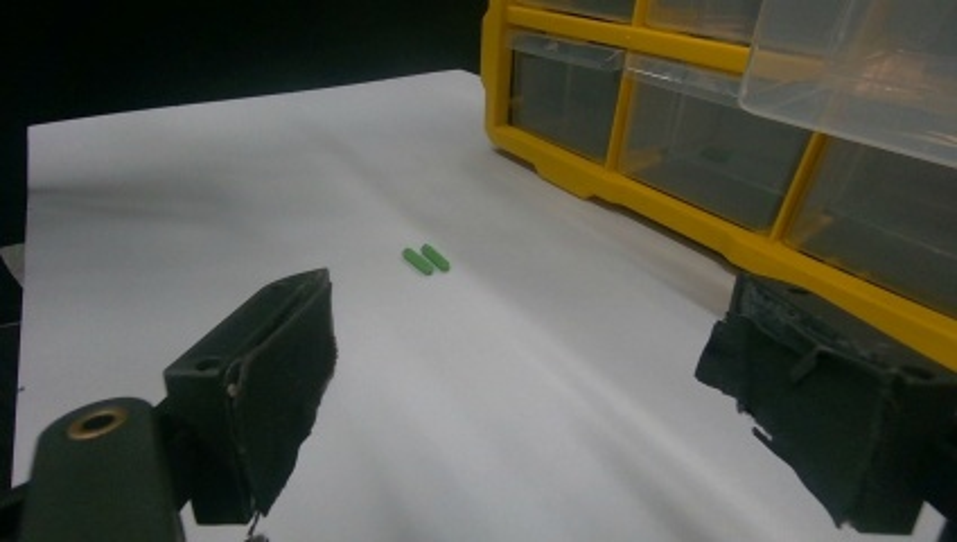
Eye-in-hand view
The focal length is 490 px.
[request] With the gripper fingers opening to 5 cm, is the organiser seen at <705, 152> narrow enough to fit between them? Return a boolean.
[reply] false
[request] Toward the organizer seen at <612, 89>, how far does the organiser seen at <705, 152> need to go in each camera direction: left/right, up/down, forward/back?
[reply] left: 4.6 cm, up: 5.1 cm and forward: 3.6 cm
